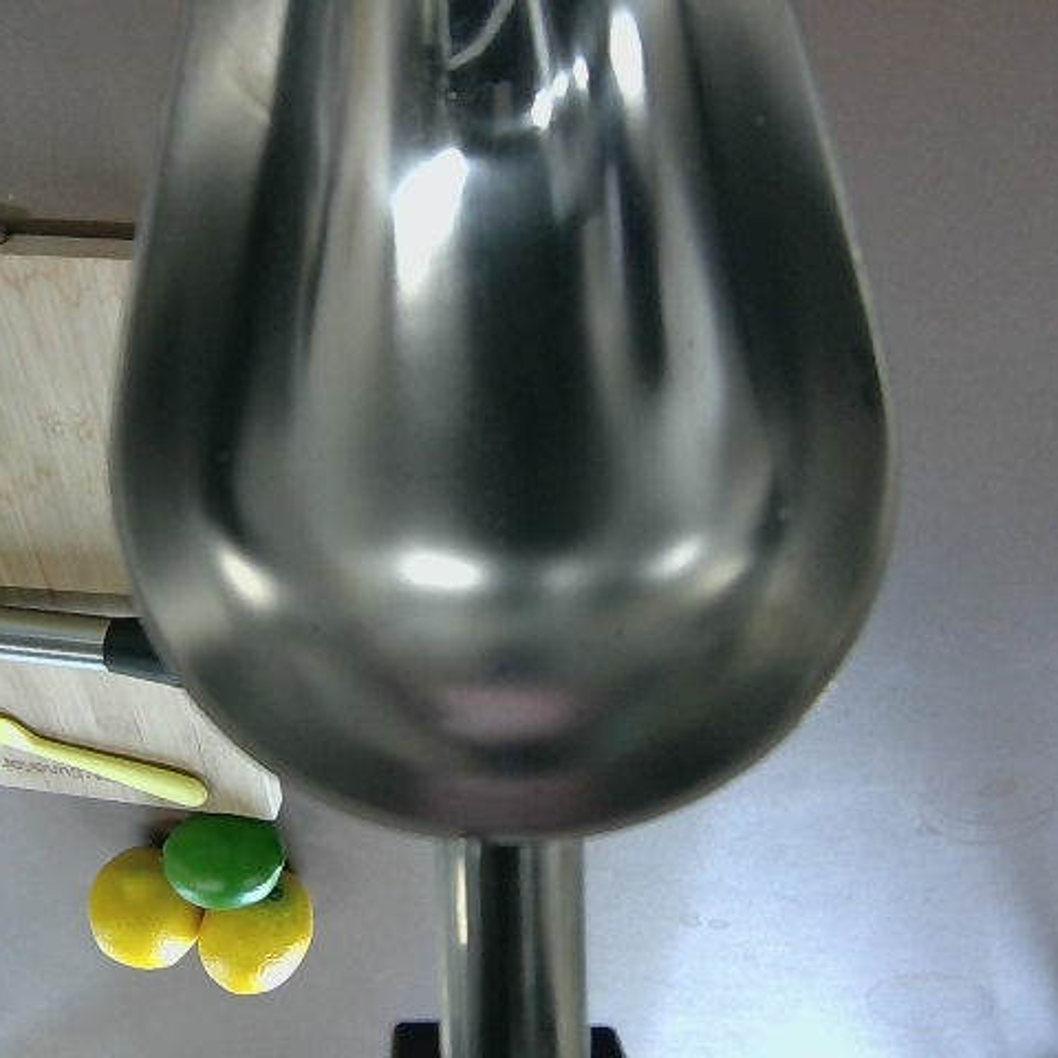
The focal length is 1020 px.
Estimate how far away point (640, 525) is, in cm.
14.2
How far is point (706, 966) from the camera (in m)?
0.604
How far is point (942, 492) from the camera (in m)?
0.369
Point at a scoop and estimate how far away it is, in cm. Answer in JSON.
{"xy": [499, 457], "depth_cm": 14.2}
